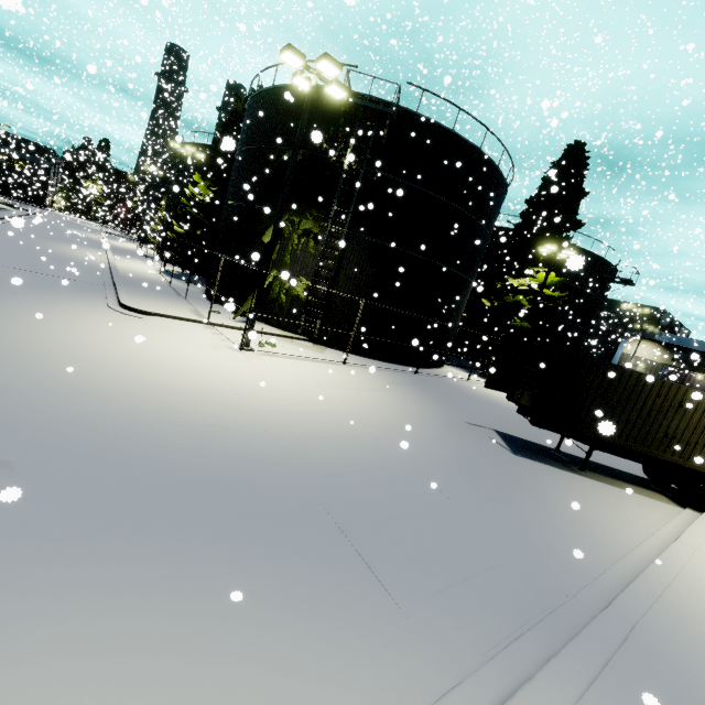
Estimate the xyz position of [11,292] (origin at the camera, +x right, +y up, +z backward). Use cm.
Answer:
(-1171, 206, -1211)

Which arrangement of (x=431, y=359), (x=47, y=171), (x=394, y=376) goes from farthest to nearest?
(x=47, y=171)
(x=431, y=359)
(x=394, y=376)

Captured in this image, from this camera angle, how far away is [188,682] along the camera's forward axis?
120 inches

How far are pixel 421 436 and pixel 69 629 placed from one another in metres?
8.73

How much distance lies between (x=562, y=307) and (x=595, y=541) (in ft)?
91.9

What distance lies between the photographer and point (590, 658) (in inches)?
166

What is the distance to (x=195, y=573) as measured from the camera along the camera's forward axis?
13.3 feet

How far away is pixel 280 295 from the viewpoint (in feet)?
61.5

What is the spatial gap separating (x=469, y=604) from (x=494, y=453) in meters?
6.88

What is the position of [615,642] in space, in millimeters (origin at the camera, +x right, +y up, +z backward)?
(3409, -3767, -4574)

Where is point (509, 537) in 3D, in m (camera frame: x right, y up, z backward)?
(3.01, -3.54, -6.77)

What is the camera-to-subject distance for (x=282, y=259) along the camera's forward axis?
733 inches

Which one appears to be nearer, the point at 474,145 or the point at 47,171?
the point at 474,145

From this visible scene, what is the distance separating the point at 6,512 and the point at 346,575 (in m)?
4.13

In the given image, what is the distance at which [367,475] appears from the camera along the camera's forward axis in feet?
24.3

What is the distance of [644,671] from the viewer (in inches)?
170

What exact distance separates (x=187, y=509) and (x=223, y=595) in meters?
1.46

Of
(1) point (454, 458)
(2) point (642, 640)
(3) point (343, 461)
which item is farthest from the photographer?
(1) point (454, 458)

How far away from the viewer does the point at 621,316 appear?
64000mm

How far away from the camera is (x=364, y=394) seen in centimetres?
1296

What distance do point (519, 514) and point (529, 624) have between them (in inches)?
125

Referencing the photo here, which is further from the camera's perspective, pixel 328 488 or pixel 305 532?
pixel 328 488

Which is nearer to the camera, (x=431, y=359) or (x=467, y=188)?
(x=467, y=188)
